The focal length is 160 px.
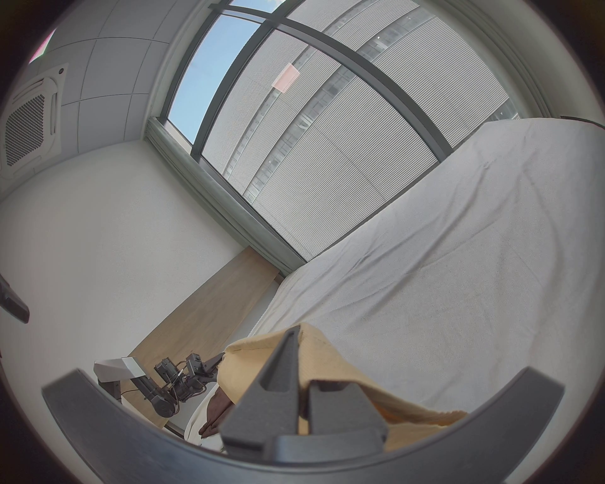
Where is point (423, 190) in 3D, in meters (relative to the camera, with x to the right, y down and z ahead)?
(0.601, -0.257, 0.673)

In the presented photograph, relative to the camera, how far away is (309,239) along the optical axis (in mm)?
1440

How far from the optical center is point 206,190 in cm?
133.2

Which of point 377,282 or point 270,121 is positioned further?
point 270,121

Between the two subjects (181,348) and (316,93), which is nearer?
(181,348)

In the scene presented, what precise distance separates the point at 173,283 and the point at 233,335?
0.559 metres

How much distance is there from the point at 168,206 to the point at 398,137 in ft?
6.352

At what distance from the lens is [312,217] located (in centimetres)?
134.5

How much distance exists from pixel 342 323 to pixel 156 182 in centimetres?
196.3

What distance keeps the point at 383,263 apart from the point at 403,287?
0.165 m

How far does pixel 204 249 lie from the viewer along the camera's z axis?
127.9 centimetres

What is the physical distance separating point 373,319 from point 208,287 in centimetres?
111.6

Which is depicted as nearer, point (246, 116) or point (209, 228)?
point (246, 116)

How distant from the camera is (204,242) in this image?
131.1cm

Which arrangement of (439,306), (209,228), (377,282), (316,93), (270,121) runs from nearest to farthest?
(439,306) → (377,282) → (316,93) → (270,121) → (209,228)

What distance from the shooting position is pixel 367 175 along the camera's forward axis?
1.050 meters

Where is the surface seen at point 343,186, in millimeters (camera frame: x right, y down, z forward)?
(304, -411, 1146)

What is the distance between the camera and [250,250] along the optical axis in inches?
59.67

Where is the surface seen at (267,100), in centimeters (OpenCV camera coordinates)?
(-26.6, -109.9, 100.7)

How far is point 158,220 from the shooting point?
1102 mm

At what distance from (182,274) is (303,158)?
1.256m

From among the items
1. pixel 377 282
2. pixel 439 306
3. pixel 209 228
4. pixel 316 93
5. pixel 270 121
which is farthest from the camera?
pixel 209 228

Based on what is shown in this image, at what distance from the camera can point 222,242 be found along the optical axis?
4.732 ft
